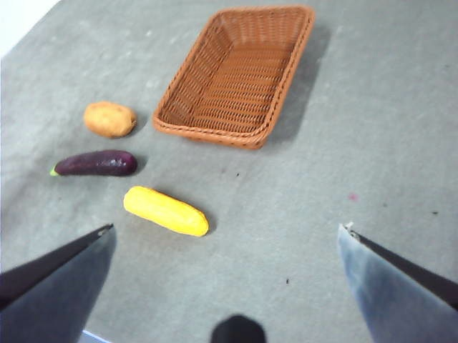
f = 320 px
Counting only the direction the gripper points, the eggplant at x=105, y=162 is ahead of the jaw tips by 35 cm.
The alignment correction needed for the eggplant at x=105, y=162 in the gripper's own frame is 20 cm left and 10 cm down.
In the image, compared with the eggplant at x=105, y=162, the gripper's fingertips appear lower.
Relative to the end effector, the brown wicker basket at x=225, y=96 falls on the left.
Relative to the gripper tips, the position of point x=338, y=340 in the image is lower.
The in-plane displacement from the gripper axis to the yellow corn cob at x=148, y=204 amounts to 11 cm left and 12 cm down.
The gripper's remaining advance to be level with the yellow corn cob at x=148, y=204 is 26 cm.
